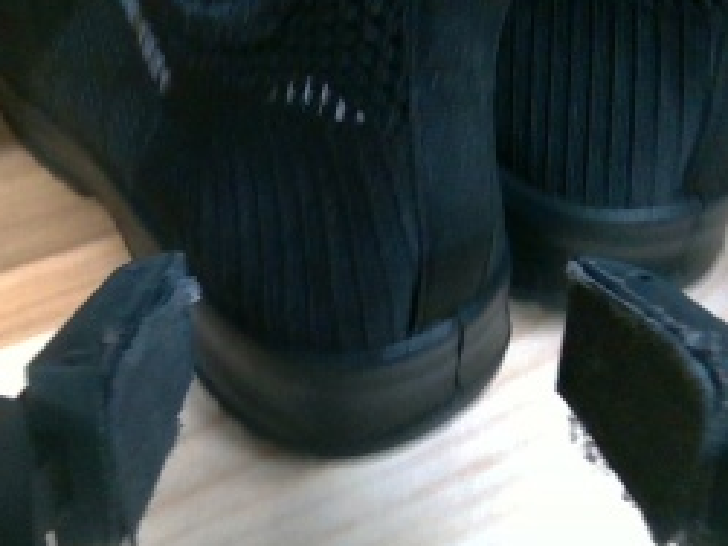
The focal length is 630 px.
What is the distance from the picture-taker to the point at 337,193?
13.0cm

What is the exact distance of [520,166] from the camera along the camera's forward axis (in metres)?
0.19

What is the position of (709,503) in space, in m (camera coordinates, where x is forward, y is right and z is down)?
(0.076, 0.039, 0.027)

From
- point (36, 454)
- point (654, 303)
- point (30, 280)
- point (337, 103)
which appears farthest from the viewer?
point (30, 280)

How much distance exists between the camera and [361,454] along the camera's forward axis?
0.16 meters

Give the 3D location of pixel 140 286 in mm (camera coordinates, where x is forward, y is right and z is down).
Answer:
(86, -31, 2)

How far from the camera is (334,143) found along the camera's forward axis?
0.13 m

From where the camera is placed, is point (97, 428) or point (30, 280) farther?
point (30, 280)

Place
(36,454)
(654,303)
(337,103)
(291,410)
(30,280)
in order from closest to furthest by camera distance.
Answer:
(36,454) → (654,303) → (337,103) → (291,410) → (30,280)

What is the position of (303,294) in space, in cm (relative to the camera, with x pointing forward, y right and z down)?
(14.0, -1.4, 0.5)

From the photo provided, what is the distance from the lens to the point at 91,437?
0.218 ft

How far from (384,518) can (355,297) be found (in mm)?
69

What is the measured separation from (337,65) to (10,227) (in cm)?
13.9

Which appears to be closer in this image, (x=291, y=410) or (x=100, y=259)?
(x=291, y=410)

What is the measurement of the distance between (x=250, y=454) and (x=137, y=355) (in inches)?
4.27

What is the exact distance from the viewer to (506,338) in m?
0.17

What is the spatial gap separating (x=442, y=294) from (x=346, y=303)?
23 mm

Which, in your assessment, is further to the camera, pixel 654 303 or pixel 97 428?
pixel 654 303

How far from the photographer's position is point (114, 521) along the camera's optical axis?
7.0cm

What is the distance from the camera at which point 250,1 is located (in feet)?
0.41

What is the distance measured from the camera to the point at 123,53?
15.0 cm

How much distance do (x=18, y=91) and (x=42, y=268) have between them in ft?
0.21

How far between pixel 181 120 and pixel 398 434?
9.3cm
